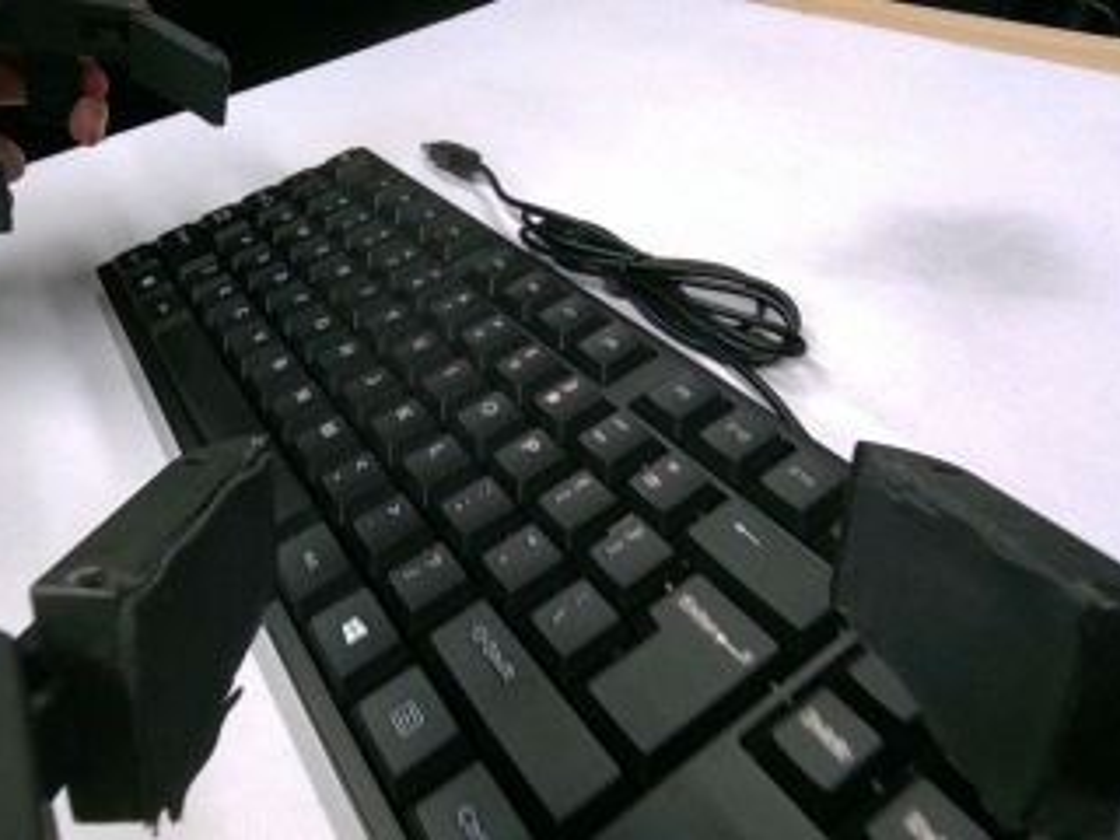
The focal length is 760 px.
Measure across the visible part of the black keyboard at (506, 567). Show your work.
True size ≈ 12.8 cm
Endpoints: (292, 671), (794, 430)
Size in the image = sqrt((794 - 292)^2 + (671 - 430)^2) = 557 px
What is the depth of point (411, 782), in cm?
13.9
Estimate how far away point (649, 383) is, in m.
0.20
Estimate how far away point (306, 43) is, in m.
0.55
